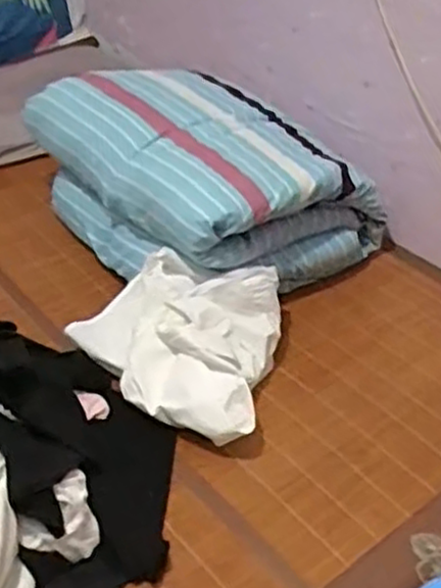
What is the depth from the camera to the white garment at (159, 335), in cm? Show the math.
Edges: (64, 333), (281, 333)
True size across the view ≈ 37.2 cm
Size in the image = 281 − 64 = 217 px
Focal length ≈ 740 px
Distance = focal length × true size / size in the image = 740 × 37.2 / 217 = 126.9 cm
